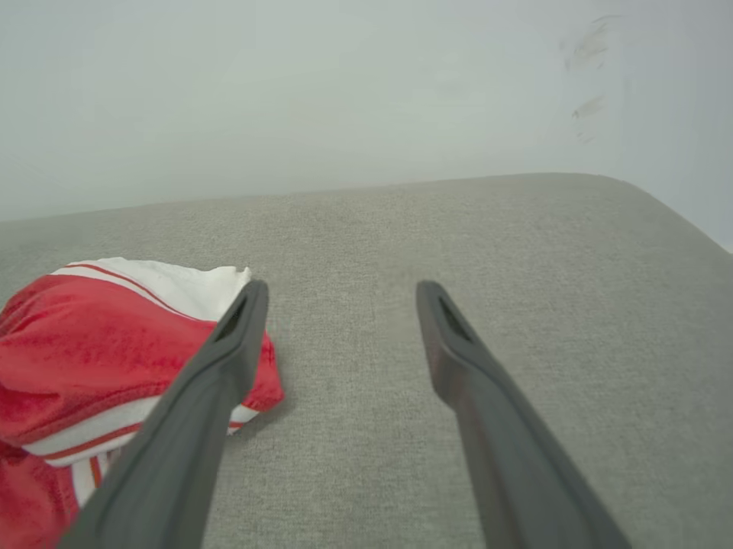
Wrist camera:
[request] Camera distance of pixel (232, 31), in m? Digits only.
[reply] 0.495
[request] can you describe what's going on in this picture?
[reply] a crumpled piece of red and white fabric lies on the left side of a plain grey surface. two dark gripper fingers reach in from the bottom of the view, and there's a pale wall behind with a few scuff marks on the right.
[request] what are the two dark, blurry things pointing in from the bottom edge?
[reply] gripper fingers
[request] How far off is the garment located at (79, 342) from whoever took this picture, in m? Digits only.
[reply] 0.164
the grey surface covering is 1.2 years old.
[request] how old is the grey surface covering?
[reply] it's 1.2 years old.
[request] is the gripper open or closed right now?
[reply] it's open, with a clear gap between the two fingers.
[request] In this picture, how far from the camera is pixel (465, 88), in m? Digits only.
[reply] 0.559
